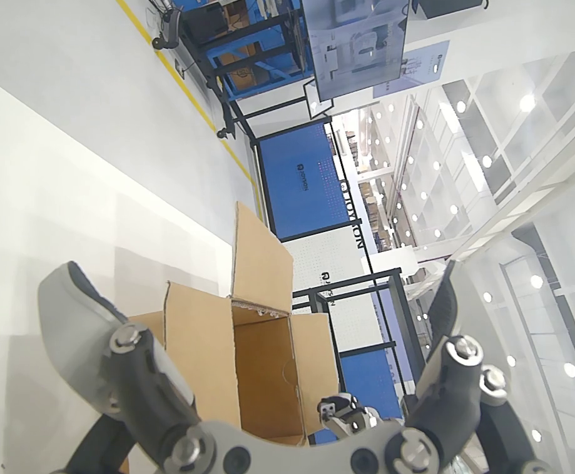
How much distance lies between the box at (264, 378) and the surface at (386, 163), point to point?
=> 5.72 metres
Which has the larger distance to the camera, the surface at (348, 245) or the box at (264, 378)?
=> the surface at (348, 245)
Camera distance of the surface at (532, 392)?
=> 4.53 metres
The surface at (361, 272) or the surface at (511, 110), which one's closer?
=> the surface at (361, 272)
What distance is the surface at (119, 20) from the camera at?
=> 1.72 metres
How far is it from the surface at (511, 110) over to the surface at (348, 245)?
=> 3.50 metres
